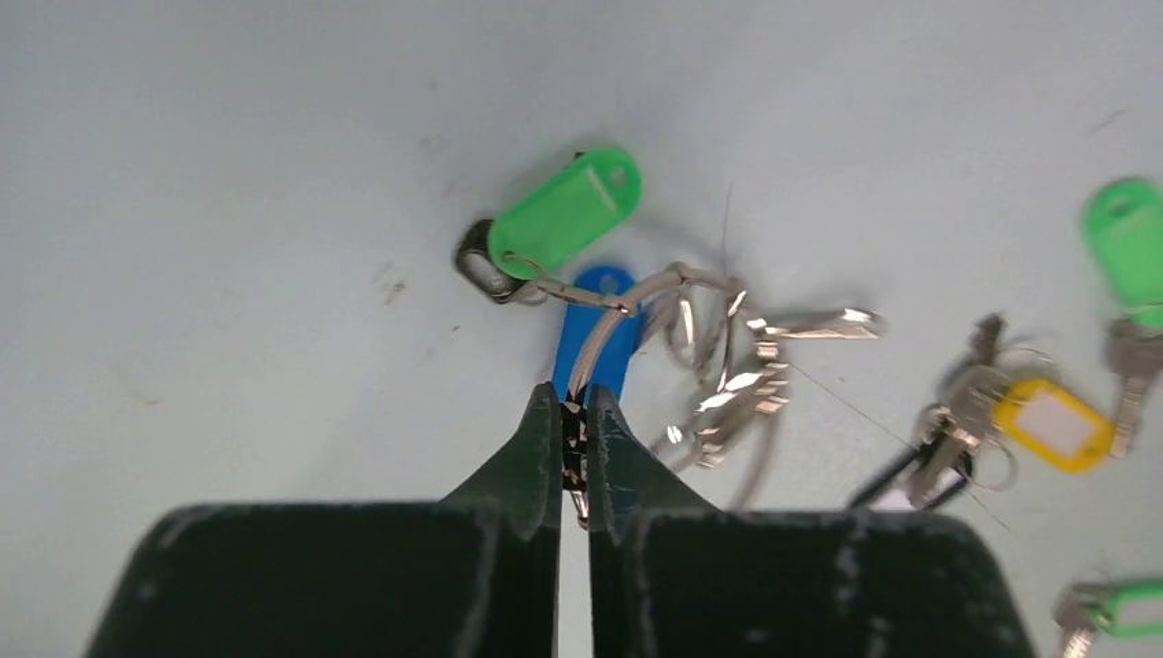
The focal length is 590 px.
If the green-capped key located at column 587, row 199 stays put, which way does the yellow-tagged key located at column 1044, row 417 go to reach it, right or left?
Left
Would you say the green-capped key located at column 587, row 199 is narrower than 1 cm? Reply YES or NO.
NO
